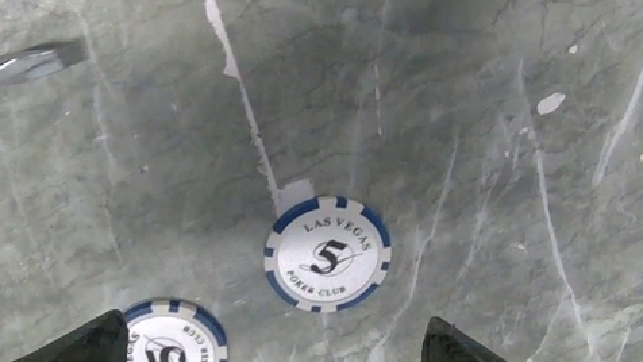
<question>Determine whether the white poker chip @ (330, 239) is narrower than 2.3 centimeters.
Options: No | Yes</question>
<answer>No</answer>
